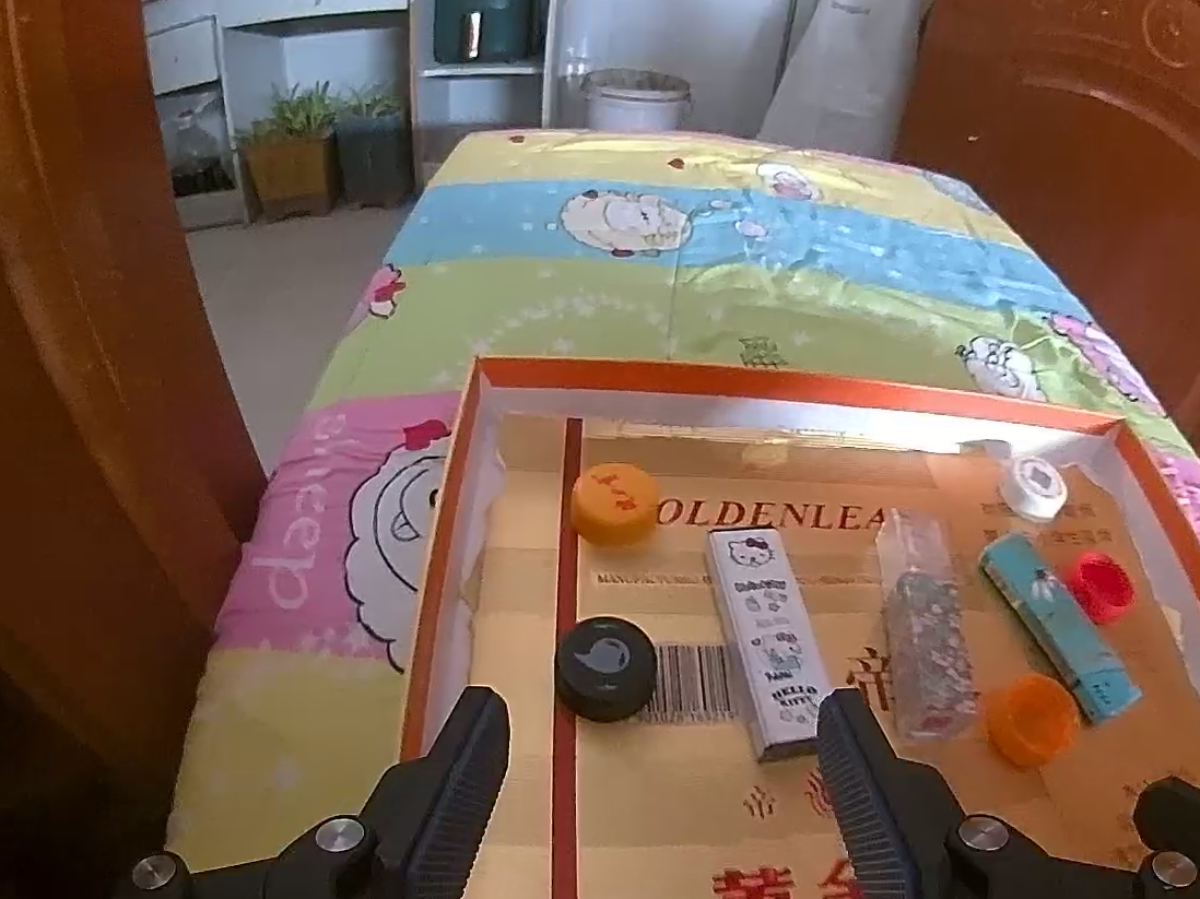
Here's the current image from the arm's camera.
**Question:** Would you say the yellow-orange cap seen at 615,500 is wider than 3 inches? Yes or no?
**Answer:** No.

**Question:** The black cap seen at 603,663 width? Give it in inches. A rough figure will do. Say it as you would aloud.
**Answer:** One inch.

**Question:** How far is the yellow-orange cap seen at 615,500 from me, looking through this camera? Give it in inches. A rough figure will do. Say it as you would aloud.
**Answer:** Nine inches.

**Question:** Where along the depth axis is the black cap seen at 603,663, counting from the camera? Give it in inches. A rough figure will do. Say it as you would aloud.
**Answer:** Seven inches.

